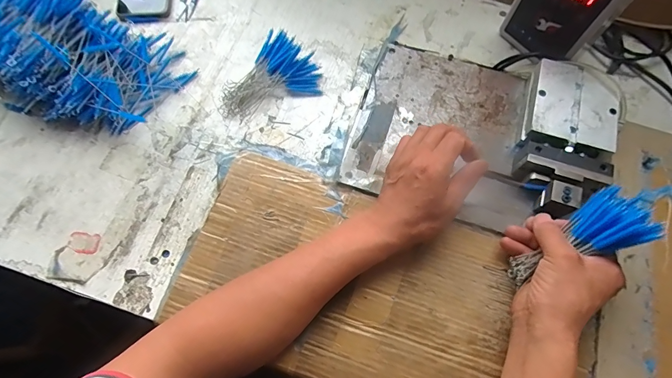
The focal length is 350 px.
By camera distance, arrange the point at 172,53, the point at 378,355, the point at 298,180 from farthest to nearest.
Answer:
the point at 172,53 → the point at 298,180 → the point at 378,355

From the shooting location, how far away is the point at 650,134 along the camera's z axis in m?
0.463

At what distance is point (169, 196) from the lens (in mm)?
434

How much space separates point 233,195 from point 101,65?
246 millimetres

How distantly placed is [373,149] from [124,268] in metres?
0.326

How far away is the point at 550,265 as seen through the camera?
0.328 meters

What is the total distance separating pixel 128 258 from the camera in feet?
1.336

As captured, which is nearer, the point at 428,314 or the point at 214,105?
the point at 428,314

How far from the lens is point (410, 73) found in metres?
0.490

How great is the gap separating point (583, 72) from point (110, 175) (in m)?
0.612

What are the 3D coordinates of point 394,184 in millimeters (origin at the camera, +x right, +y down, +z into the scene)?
(62, -5, 372)

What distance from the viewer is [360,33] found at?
531 mm

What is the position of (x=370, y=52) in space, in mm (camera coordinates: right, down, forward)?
(51, -200, 515)

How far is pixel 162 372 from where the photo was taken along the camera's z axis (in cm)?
28.7

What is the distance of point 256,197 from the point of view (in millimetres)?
429

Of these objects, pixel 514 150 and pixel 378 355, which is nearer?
pixel 378 355

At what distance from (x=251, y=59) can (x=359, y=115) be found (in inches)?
7.16

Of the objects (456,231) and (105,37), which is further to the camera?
(105,37)

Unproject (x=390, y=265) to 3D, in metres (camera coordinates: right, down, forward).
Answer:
(0.062, 0.086, 0.394)

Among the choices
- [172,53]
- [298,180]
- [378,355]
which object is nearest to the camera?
[378,355]

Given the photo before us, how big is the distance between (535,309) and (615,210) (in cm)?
12.2

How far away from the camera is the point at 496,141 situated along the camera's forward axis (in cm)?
45.1

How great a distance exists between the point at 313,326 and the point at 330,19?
44.2cm
